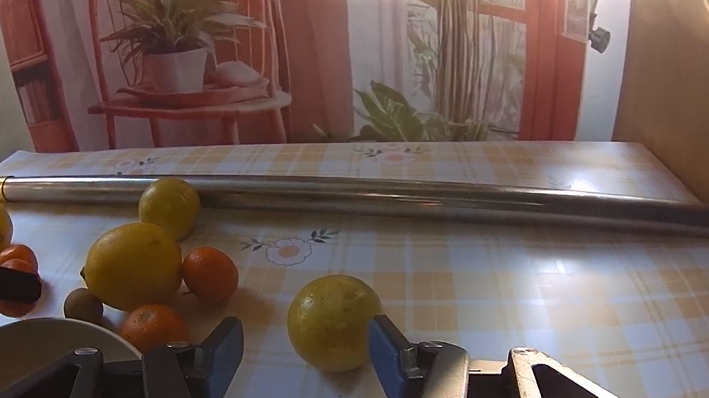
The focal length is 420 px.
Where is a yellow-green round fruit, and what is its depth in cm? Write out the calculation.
Location: (333, 309)
Edges: (317, 368), (346, 275)
Span in pixels = √((346 − 317)² + (368 − 275)²) = 97 px
Physical span ≈ 4.7 cm
Depth = focal length × physical span / span in pixels = 420 × 4.7 / 97 = 20.4 cm
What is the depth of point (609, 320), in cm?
19.9
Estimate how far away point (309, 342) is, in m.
0.191
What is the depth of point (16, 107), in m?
1.046
